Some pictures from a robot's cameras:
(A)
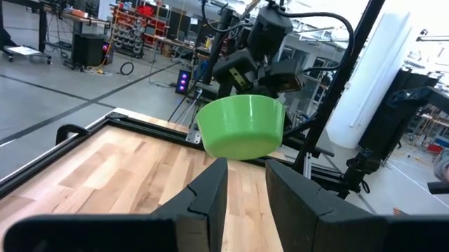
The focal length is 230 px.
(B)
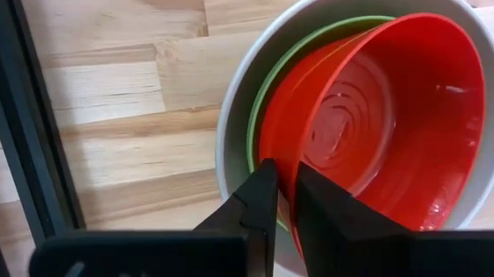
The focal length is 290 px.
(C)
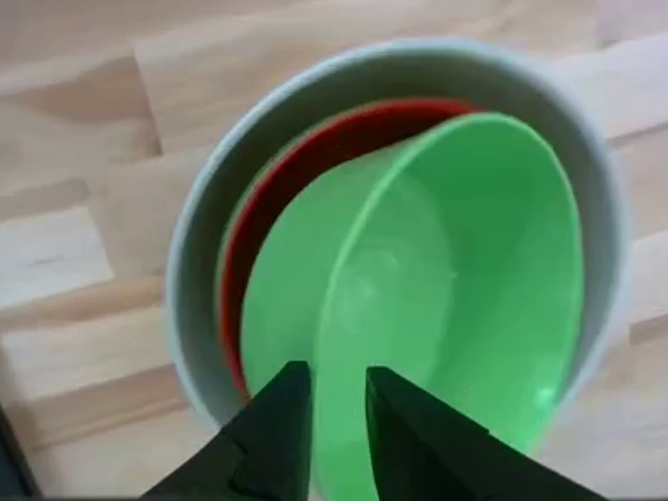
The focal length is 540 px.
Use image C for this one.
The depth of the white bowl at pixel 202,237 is 24.1 centimeters.
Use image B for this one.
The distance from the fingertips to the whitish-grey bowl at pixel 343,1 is 8.4 centimeters.
